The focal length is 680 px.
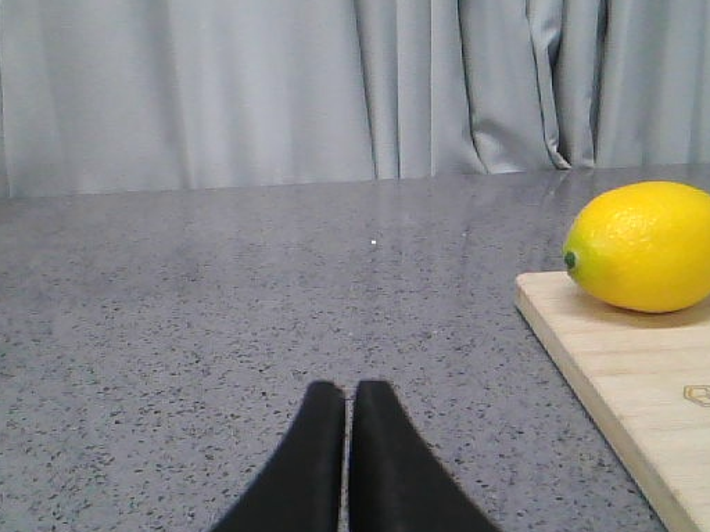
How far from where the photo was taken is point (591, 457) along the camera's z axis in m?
0.271

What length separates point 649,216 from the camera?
0.315 m

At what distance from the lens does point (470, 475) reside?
0.863 feet

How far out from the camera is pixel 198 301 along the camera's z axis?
43.0 centimetres

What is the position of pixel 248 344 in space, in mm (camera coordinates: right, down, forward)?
(-57, 42, 371)

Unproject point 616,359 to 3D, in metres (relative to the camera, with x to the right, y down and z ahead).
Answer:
(0.114, 0.041, 0.303)

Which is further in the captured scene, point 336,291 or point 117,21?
point 117,21

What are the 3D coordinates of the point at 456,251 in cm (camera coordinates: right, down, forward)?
(7.4, -1.1, 49.4)

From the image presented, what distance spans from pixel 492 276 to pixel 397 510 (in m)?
0.380

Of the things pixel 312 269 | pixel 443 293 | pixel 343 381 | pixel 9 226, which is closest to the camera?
pixel 343 381

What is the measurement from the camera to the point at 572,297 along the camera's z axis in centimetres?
36.3

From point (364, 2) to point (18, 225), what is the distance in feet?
1.259

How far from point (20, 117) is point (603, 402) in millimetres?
611

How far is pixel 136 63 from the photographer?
2.152 feet

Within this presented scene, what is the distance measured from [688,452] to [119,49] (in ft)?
1.954

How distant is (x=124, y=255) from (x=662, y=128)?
56.0cm

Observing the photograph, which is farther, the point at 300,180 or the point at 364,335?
the point at 300,180

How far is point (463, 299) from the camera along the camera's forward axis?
1.356 ft

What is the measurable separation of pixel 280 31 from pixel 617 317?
0.456 meters

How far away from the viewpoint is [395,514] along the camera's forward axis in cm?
7.7

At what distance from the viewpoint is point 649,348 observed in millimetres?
310

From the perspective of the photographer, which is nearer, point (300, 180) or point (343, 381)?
point (343, 381)

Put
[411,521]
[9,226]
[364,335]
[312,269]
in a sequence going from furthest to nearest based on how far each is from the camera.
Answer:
[9,226] > [312,269] > [364,335] > [411,521]
